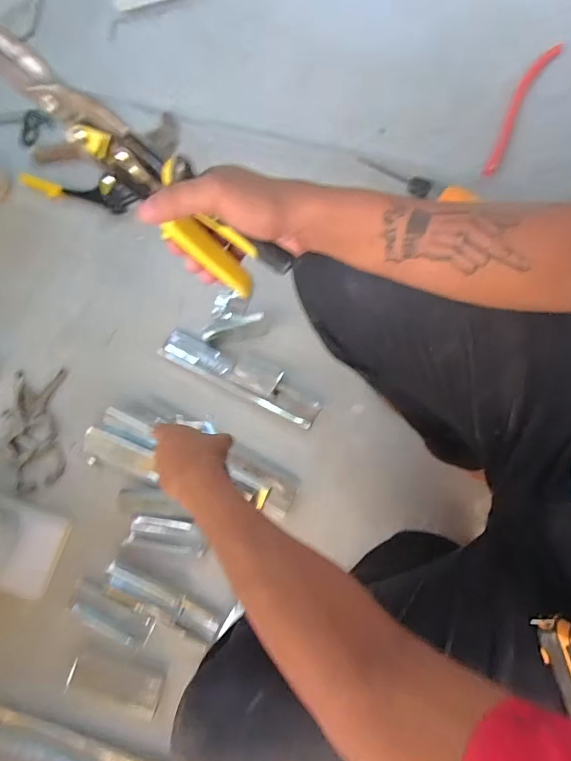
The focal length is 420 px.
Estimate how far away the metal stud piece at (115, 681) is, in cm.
62.9
